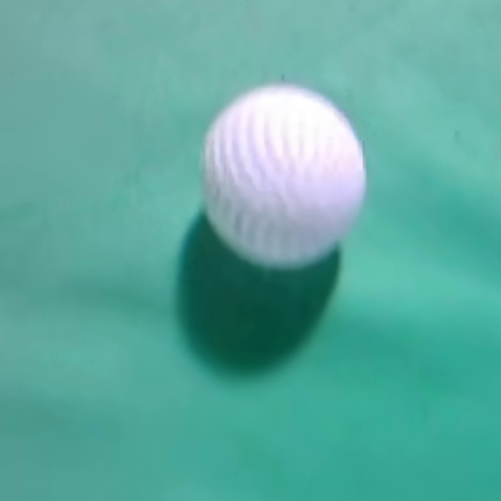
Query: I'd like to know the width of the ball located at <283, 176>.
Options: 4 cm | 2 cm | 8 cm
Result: 4 cm
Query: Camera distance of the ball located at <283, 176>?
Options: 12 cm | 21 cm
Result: 21 cm
